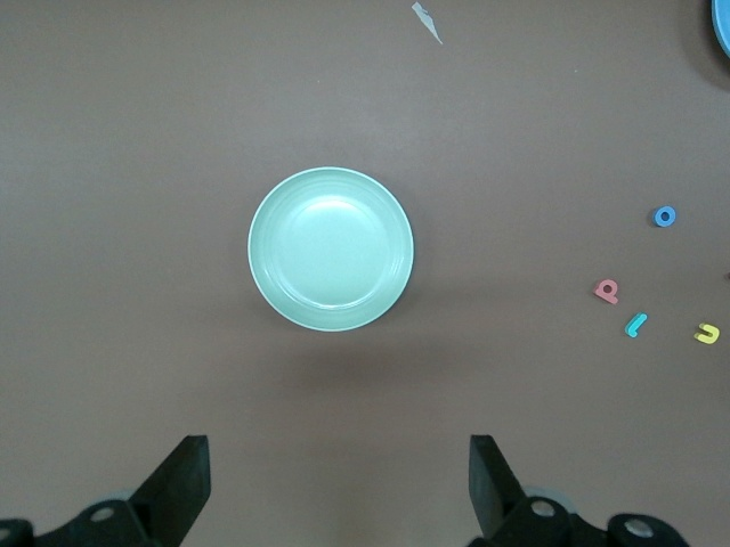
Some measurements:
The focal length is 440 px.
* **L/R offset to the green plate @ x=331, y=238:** 3.6 cm left
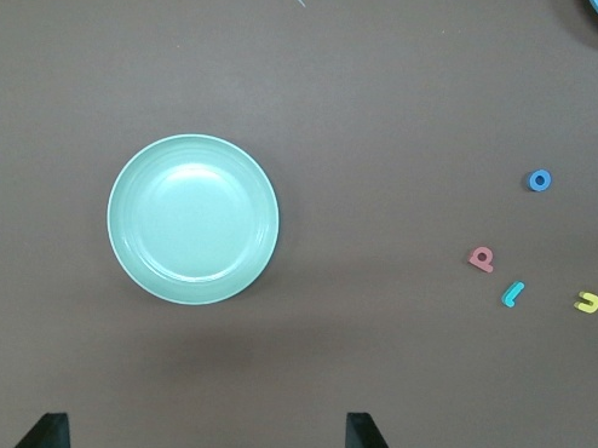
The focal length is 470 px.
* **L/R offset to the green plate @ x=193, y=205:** 4.4 cm left
